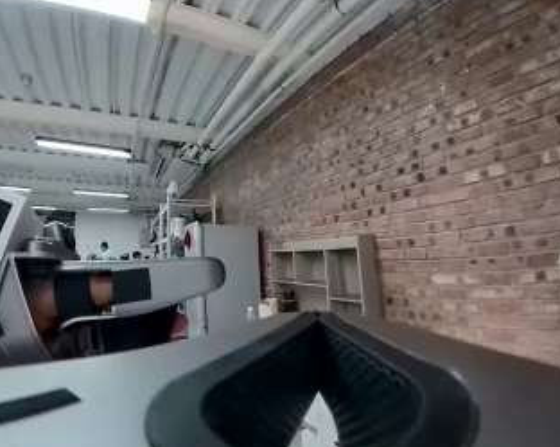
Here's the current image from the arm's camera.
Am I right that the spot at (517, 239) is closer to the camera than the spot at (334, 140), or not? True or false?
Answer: True
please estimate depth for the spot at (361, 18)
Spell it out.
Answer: One hundred twenty centimetres
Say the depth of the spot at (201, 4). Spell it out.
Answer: One hundred fifty centimetres
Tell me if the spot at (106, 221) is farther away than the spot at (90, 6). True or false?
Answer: True
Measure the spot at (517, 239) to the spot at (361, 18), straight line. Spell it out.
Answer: One hundred thirty-four centimetres
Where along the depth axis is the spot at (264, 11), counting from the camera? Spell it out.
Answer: One hundred fifty-seven centimetres
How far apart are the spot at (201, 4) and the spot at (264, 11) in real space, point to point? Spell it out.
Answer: Forty-four centimetres
